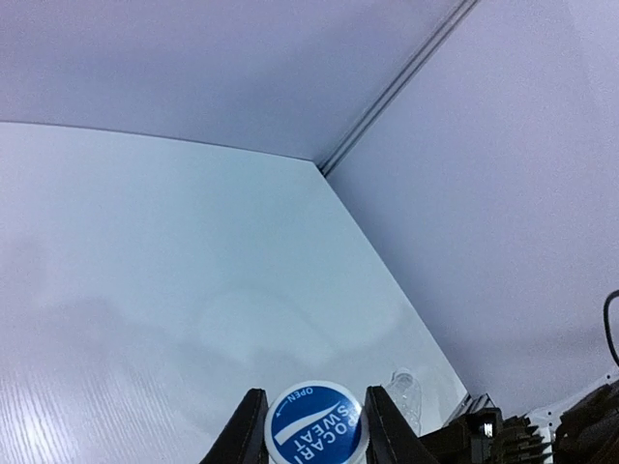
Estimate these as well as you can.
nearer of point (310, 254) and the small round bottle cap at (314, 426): The small round bottle cap at (314, 426).
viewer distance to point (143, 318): 34.8cm.
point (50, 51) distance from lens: 33.0cm.
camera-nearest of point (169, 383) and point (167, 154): Point (169, 383).
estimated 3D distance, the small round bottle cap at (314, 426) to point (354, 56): 66.8cm.
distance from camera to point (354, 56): 60.6cm.
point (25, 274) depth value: 28.2cm.
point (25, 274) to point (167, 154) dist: 33.7cm.
